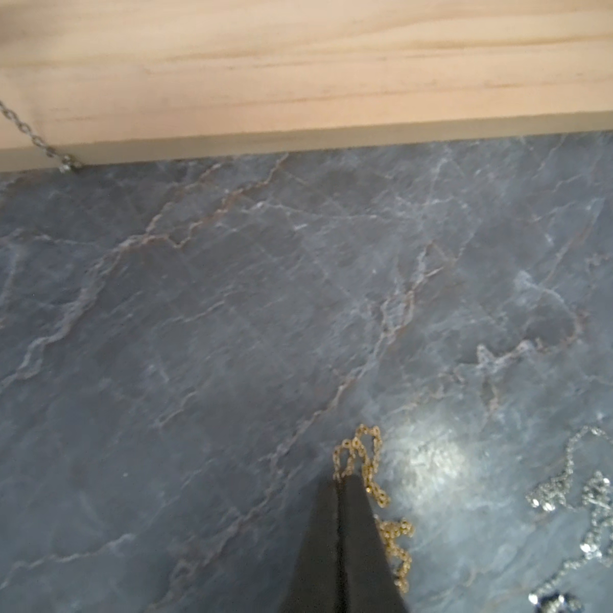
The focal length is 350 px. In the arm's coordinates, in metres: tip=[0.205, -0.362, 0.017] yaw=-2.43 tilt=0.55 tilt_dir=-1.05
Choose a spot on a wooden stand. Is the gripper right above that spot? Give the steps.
Wooden stand: at (134, 79)
Where the gripper would land: (329, 490)
Error right in the picture ≈ -0.051 m
Error up in the picture ≈ 0.103 m
Picture right, in the arm's axes = (cos(yaw), sin(yaw)) = (cos(-2.43), sin(-2.43)) = (-0.757, -0.653)
Picture up, in the arm's axes = (-sin(yaw), cos(yaw)) = (0.653, -0.757)
Move = error right × picture right + error up × picture up = -0.051 × (-0.757, -0.653) + 0.103 × (0.653, -0.757) = (0.106, -0.045) m
New position = tip + move = (0.205, -0.362) + (0.106, -0.045) = (0.311, -0.407) m
Length of the move = √(0.106² + (-0.045)²) = 0.115 m
Lined up (within 0.02 m)? 0.115 ≥ 0.02, so no
